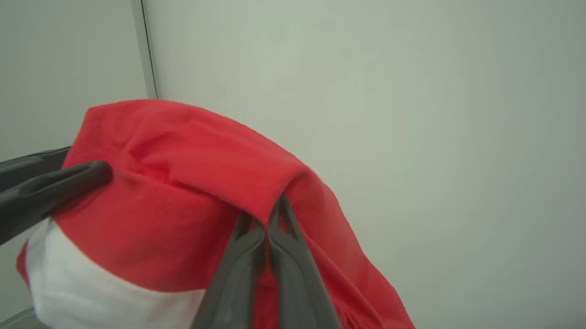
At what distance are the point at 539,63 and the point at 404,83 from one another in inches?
6.48

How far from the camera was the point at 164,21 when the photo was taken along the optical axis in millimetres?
750

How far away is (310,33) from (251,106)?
0.22m

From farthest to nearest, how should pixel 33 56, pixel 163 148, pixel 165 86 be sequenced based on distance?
1. pixel 165 86
2. pixel 33 56
3. pixel 163 148

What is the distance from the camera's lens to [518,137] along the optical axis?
1.282ft

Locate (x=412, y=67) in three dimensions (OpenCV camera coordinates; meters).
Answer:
(0.183, -0.148, 0.444)

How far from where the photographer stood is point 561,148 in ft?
1.20

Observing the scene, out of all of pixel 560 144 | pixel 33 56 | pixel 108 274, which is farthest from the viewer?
pixel 33 56

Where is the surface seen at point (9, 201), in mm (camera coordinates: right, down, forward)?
(-110, 14, 97)

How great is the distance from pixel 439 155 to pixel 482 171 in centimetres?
6.4

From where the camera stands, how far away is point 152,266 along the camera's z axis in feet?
0.33

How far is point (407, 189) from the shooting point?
501 millimetres

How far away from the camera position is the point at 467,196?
0.45 metres

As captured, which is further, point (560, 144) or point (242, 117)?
point (242, 117)

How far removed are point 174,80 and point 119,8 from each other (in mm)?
217

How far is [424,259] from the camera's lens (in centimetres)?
51.3

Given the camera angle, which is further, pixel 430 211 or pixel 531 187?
pixel 430 211

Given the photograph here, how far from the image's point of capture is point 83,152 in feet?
0.45

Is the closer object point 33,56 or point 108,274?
point 108,274

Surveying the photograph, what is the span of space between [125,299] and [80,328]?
0.080 feet

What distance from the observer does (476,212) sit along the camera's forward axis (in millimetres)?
445

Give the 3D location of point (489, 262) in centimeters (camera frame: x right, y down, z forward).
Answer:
(32.6, 16.2, 44.9)

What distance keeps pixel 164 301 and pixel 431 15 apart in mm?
473
